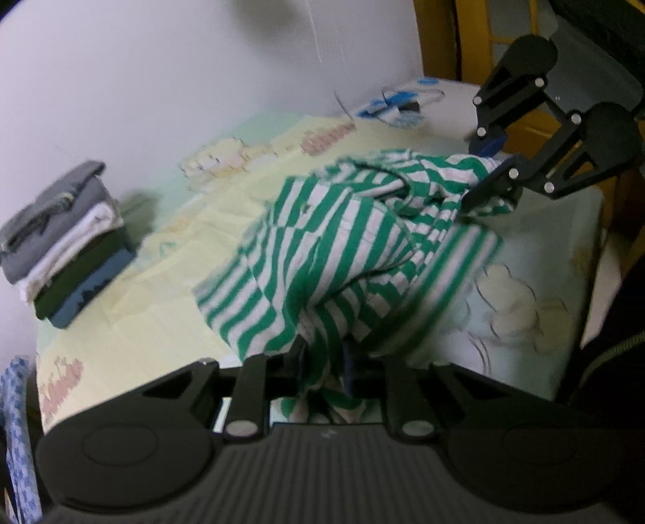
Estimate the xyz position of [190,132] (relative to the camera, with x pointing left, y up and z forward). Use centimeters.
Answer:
(34.3, 33.3, 61.2)

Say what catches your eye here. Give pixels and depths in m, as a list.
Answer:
- striped shirt (343, 250): 0.141 m
- bed (153, 323): 0.311 m
- white wall (161, 81): 0.496 m

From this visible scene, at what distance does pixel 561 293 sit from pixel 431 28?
1430 millimetres

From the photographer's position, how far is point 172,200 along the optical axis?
504mm

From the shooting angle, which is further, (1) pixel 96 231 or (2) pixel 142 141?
(2) pixel 142 141

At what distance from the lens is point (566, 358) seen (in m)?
0.182

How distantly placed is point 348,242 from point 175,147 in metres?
0.660

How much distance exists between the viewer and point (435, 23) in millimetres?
1005

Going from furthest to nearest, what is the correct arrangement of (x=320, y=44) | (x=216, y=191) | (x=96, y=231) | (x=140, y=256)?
(x=320, y=44) → (x=216, y=191) → (x=140, y=256) → (x=96, y=231)

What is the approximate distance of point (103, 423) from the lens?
0.048 m

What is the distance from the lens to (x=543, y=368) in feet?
0.605

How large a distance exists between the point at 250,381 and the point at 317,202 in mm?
101

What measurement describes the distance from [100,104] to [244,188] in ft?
1.337

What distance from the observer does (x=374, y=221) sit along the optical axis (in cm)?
14.1

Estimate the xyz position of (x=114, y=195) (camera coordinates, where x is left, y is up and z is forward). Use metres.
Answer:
(0.492, 0.168, 0.534)

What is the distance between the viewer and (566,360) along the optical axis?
180 millimetres

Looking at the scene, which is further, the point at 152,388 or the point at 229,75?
the point at 229,75

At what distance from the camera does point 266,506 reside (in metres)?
0.037
